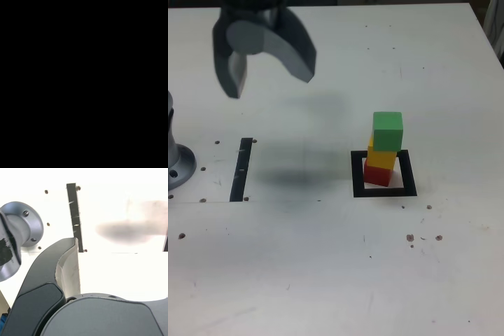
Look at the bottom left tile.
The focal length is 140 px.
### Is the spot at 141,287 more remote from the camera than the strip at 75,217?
yes

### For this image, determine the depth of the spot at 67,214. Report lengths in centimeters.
28.0

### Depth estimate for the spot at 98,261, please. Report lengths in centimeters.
33.3

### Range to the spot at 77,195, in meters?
0.257

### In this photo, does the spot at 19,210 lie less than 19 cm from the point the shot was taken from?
no

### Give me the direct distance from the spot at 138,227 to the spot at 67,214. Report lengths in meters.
0.146

